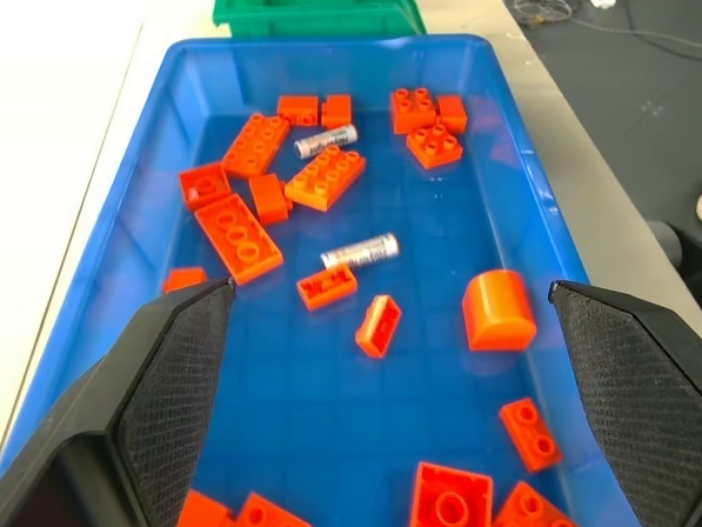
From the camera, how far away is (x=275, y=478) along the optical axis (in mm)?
210

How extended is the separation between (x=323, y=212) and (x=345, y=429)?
138 millimetres

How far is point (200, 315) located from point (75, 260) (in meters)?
0.249

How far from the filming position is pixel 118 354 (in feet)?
0.217

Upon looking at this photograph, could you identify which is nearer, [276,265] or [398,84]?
[276,265]

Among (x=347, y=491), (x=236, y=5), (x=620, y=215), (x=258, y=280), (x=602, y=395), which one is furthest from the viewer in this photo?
(x=236, y=5)

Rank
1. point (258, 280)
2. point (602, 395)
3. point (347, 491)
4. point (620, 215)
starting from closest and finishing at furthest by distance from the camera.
point (602, 395) → point (347, 491) → point (258, 280) → point (620, 215)

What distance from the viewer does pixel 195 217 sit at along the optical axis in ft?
0.922

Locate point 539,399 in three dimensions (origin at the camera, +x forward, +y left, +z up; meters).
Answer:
(0.228, -0.093, -0.067)

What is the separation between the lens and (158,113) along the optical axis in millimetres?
281

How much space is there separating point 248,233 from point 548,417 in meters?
0.190

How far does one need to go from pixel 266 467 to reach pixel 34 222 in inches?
9.08

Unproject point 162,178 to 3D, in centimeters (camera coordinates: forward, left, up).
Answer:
(28.0, 11.4, 5.2)

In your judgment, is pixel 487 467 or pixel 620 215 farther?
pixel 620 215

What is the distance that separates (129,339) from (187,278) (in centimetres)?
19.3

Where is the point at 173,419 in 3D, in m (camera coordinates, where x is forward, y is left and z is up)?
(0.069, 0.027, -0.023)

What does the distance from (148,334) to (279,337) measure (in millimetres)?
183

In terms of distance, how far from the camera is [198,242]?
11.21 inches

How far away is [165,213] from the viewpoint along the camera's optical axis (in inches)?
10.92

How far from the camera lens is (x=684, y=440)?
0.205 feet

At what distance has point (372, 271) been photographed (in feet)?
0.899

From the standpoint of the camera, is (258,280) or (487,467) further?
(258,280)

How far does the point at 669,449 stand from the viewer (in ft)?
0.215
